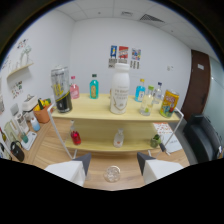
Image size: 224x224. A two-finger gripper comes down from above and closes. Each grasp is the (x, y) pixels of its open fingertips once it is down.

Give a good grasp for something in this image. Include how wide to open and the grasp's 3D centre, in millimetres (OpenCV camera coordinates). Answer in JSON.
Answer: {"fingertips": [[103, 173], [121, 176]], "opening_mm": 90, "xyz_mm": [2, 302, 342]}

